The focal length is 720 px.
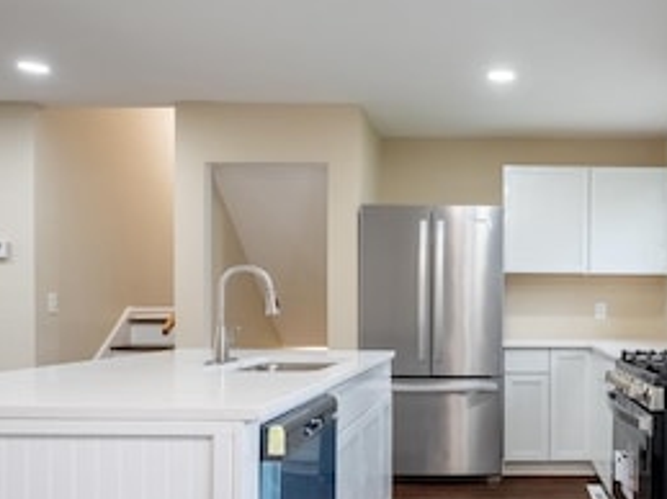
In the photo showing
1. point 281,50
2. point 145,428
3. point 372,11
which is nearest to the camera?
point 145,428

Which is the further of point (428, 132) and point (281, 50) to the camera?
point (428, 132)

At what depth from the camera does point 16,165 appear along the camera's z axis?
5.15 m

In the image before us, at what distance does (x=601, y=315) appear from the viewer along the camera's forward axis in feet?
16.1

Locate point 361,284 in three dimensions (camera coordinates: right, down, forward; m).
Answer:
(0.21, 0.23, 4.61)

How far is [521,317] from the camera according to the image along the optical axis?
16.6 ft

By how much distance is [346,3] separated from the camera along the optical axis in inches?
123

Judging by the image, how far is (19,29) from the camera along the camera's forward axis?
3802 mm

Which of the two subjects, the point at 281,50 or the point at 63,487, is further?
the point at 281,50

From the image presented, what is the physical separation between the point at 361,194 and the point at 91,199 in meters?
2.09

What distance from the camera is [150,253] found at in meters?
6.40

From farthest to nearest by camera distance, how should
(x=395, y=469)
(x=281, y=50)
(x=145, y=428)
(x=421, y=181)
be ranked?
1. (x=421, y=181)
2. (x=395, y=469)
3. (x=281, y=50)
4. (x=145, y=428)

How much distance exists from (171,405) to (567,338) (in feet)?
12.6

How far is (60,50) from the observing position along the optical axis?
13.3 ft

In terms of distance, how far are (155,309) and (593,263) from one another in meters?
3.36

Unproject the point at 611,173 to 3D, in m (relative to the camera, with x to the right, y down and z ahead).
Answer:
(1.87, -0.52, 4.63)

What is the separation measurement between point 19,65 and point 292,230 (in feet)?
5.75

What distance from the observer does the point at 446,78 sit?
396cm

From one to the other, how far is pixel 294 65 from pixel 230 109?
0.95 m

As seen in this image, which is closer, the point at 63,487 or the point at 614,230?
the point at 63,487

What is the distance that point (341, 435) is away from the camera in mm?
2455

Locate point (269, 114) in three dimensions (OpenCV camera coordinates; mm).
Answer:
(-335, -809, 4775)

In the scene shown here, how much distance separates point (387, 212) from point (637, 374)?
246 cm
